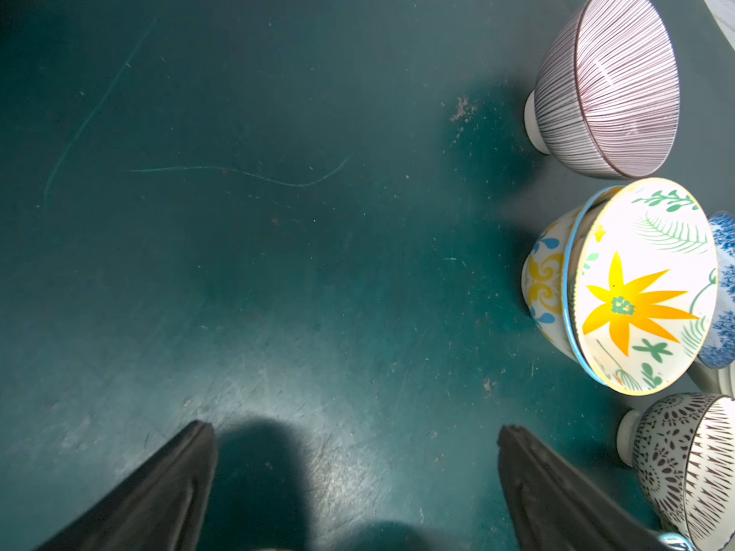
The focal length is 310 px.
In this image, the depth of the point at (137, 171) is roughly 0.13 m.
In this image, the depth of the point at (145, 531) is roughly 0.07 m.
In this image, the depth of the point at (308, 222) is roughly 0.17 m.
